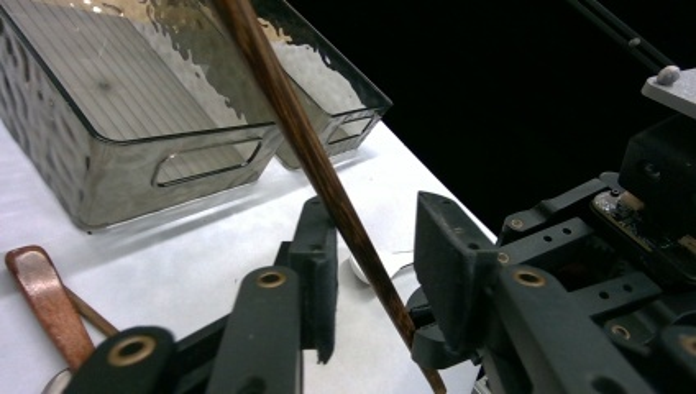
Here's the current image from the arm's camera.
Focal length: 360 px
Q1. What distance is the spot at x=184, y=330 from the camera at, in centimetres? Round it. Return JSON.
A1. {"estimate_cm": 21}

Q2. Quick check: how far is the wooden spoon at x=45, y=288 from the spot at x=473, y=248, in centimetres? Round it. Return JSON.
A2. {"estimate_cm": 21}

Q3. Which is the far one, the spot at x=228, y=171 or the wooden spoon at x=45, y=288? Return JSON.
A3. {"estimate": "spot at x=228, y=171"}

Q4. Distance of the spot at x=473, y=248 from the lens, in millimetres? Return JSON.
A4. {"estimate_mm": 74}

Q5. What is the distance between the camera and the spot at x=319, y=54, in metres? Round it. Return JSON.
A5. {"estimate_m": 0.48}

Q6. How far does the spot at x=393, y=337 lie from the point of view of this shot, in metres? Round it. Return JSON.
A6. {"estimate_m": 0.30}

